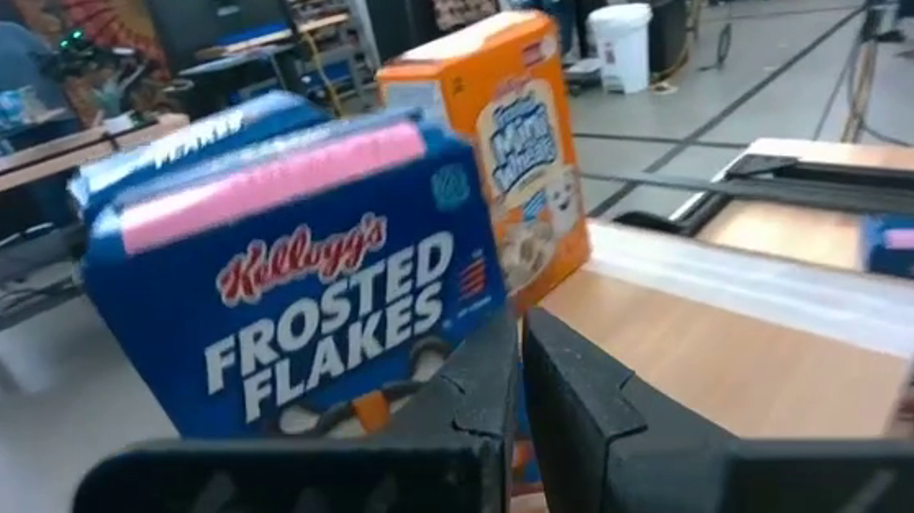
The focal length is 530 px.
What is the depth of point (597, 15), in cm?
376.5
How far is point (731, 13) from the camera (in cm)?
506.7
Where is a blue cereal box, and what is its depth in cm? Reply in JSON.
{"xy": [277, 113], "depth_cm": 16.2}
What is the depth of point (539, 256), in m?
0.25
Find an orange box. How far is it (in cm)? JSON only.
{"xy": [482, 76], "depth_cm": 20.7}
